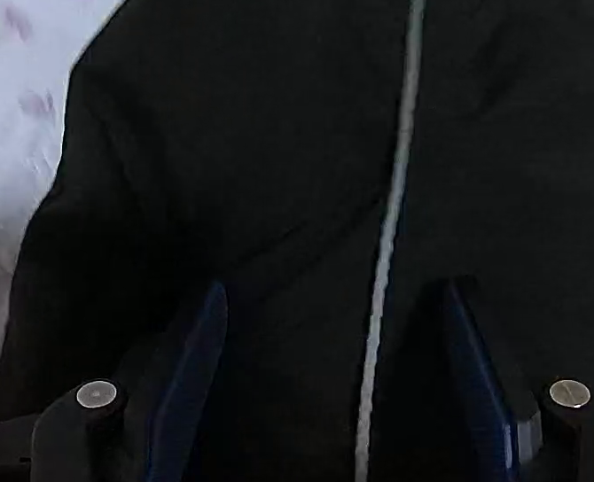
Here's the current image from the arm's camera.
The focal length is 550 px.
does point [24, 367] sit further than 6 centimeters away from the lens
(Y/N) Y
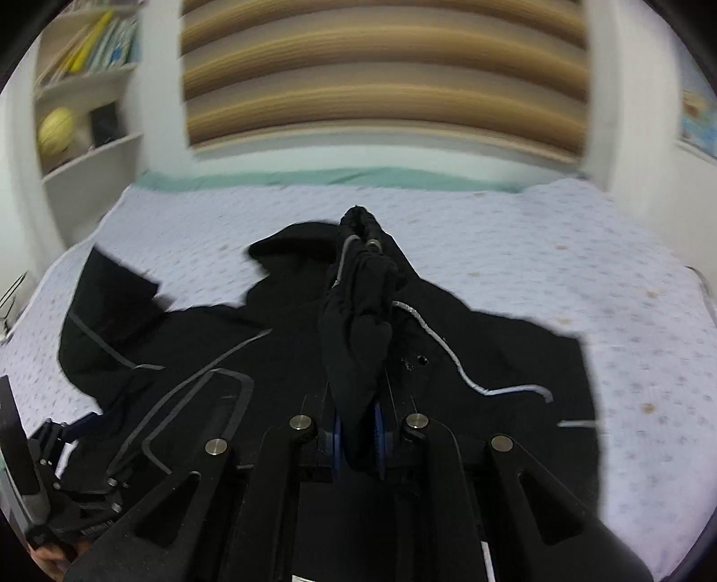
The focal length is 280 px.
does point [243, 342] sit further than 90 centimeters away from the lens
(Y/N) N
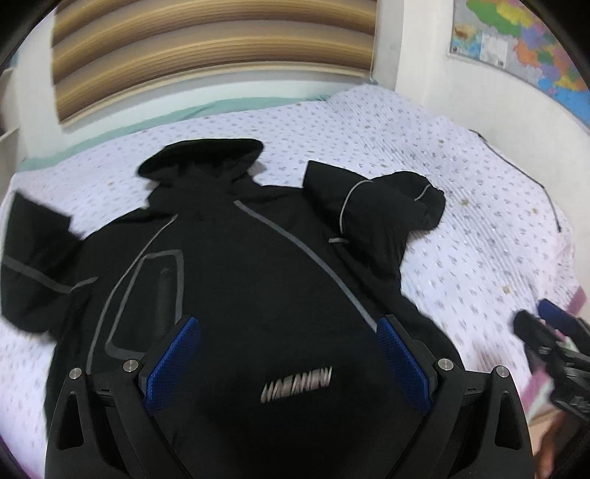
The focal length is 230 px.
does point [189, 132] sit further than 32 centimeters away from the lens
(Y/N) Y
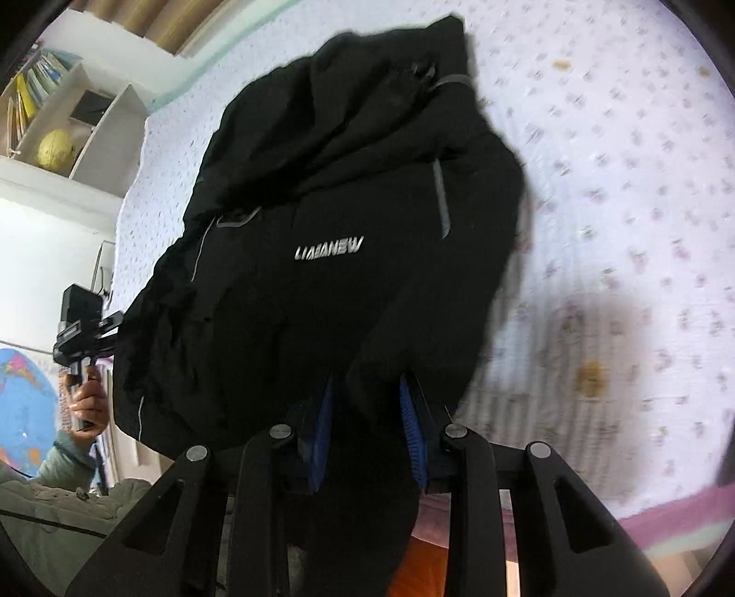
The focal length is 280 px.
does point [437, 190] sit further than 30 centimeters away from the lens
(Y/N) N
